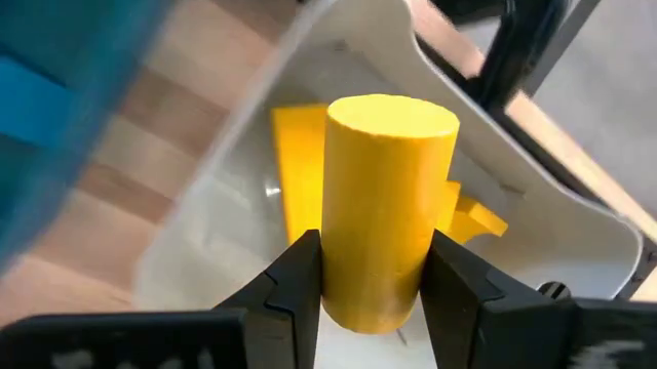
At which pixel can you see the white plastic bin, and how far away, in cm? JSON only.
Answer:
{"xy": [575, 221], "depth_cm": 18.2}

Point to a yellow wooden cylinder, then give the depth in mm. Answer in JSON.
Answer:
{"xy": [385, 209], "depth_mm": 75}

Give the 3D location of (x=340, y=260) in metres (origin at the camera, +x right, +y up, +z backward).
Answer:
(0.002, -0.020, -0.087)

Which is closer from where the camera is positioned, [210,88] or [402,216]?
[402,216]

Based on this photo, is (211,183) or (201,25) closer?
(201,25)

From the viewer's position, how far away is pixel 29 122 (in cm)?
14.9

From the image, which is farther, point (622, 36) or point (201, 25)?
point (622, 36)

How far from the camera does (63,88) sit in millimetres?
151

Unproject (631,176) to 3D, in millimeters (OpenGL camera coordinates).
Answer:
(1279, 40, -1417)

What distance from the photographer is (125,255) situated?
185mm

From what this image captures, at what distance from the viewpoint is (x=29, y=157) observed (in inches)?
6.29

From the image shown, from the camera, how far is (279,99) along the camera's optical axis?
7.09 inches

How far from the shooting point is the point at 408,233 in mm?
79

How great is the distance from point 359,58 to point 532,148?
0.12m

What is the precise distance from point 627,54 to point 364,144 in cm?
172.8

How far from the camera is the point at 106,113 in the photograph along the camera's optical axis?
163 millimetres

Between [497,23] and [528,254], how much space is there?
0.480 feet

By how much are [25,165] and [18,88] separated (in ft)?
0.13

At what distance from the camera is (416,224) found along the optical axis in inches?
3.08
